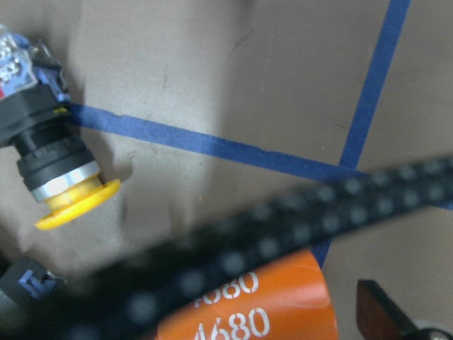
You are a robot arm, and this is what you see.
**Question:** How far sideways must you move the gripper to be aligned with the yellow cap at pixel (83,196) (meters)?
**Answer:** 0.072 meters to the left

